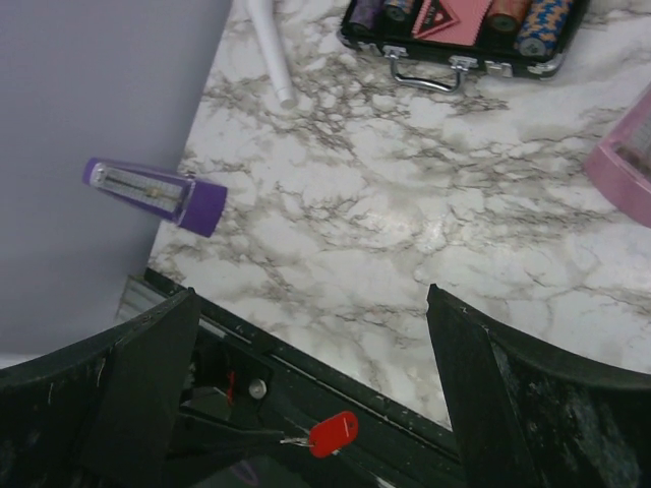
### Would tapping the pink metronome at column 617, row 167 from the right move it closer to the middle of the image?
yes

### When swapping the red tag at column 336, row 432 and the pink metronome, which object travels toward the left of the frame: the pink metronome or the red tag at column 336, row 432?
the pink metronome

